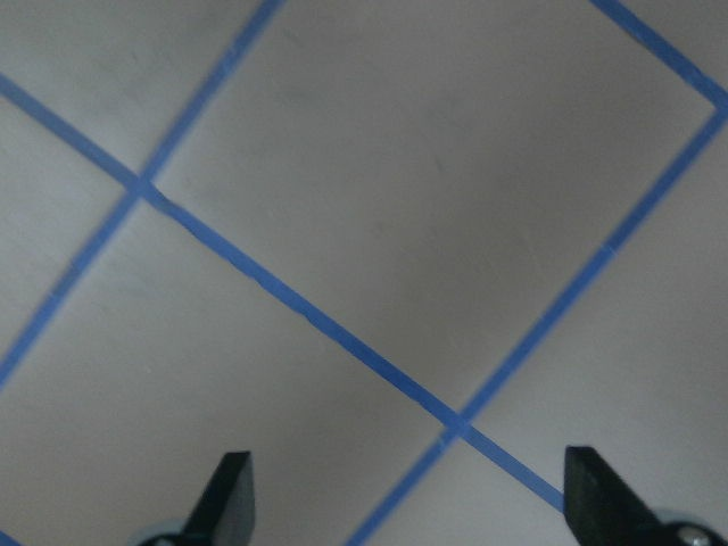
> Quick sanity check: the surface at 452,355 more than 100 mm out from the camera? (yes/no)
yes
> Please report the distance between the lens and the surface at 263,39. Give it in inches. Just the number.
11.6
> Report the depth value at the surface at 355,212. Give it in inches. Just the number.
12.1
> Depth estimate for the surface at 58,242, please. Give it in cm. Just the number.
31.2
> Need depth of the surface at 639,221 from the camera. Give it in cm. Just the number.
30.5
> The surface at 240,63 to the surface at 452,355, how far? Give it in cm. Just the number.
20.8
